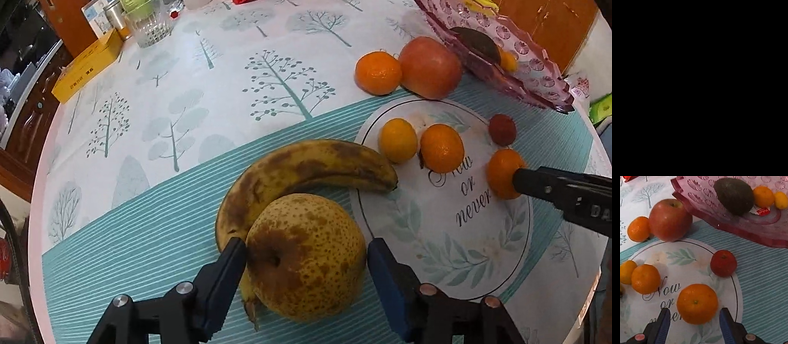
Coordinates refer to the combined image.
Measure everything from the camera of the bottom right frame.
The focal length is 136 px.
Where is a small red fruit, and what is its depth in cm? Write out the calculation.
Position in the image: (723, 263)
Edge pixels: (711, 257), (735, 269)
Size in the image = √((735 − 711)² + (269 − 257)²) = 27 px
Actual size ≈ 3.2 cm
Distance from the camera = focal length × actual size ÷ size in the image = 136 × 3.2 ÷ 27 = 16.1 cm
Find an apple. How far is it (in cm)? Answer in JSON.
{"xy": [670, 219], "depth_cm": 16.4}
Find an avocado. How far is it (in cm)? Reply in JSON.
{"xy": [733, 196], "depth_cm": 16.6}
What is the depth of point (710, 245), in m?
0.195
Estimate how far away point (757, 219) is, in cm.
19.5
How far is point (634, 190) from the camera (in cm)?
30.6
